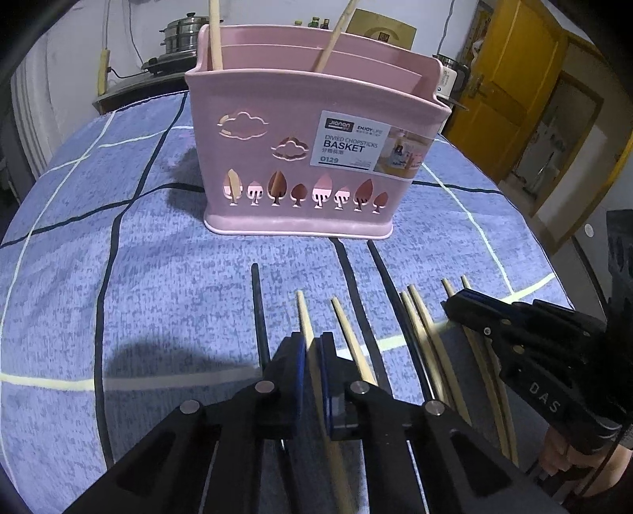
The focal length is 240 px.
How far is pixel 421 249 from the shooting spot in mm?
180

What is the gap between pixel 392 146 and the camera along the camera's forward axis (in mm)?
118

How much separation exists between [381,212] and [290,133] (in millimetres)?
86

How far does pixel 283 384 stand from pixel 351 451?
5.9cm

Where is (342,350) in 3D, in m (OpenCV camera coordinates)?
(0.016, 0.040, 0.128)

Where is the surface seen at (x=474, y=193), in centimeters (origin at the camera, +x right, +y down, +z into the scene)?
(21.8, -11.3, 26.2)

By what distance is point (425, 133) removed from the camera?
0.359 ft

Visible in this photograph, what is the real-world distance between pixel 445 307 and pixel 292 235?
0.118m

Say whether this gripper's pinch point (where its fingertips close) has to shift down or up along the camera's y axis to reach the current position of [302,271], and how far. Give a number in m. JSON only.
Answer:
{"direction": "up", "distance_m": 0.038}

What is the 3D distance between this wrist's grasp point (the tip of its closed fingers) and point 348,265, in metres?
0.056

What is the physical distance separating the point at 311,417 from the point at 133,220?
18.3cm

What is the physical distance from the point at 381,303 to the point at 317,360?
57 millimetres

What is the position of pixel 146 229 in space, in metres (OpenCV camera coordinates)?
(-0.122, -0.035, 0.145)

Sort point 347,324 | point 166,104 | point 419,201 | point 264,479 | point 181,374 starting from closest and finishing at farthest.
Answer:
point 264,479 → point 181,374 → point 347,324 → point 419,201 → point 166,104

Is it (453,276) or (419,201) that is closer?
(453,276)

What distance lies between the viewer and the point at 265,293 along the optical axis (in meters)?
0.139

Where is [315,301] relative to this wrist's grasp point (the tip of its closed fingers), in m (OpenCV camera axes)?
(0.001, -0.021, 0.011)

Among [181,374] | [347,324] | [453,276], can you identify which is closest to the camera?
[181,374]

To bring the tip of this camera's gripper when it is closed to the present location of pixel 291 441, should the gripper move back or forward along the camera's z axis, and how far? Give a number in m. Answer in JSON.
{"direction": "back", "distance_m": 0.032}

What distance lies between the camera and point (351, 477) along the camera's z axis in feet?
0.296

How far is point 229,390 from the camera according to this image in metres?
0.107

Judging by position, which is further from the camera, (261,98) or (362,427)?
(261,98)

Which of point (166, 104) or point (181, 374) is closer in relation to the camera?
point (181, 374)

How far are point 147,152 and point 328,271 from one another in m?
0.250

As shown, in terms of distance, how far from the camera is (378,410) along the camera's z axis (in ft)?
0.220

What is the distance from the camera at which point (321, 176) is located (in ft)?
0.444

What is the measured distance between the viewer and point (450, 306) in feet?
0.486
